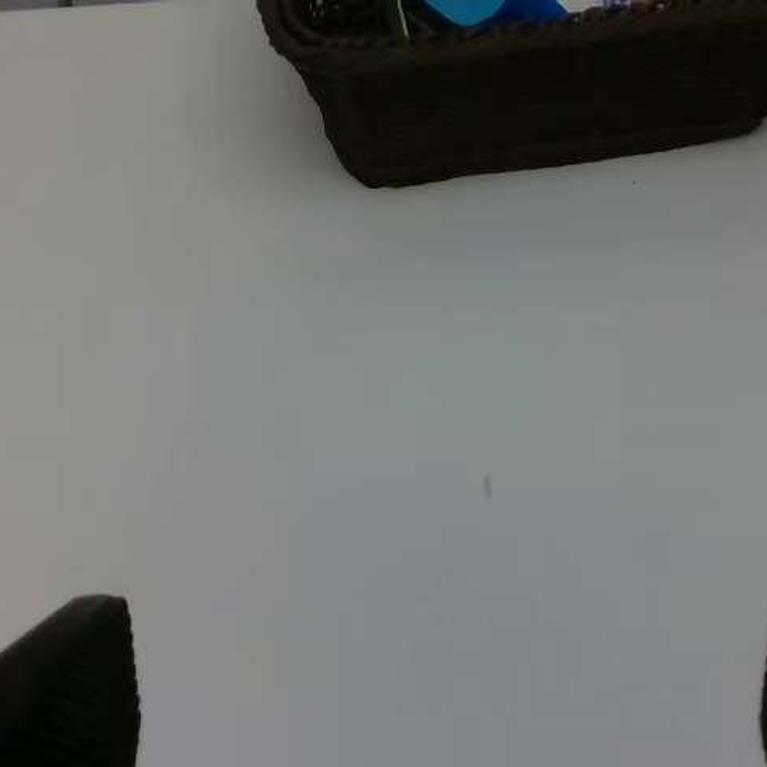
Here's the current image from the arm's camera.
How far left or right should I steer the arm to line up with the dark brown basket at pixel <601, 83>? Right 8.8 centimetres
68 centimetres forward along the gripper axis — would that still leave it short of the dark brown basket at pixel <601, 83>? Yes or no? No
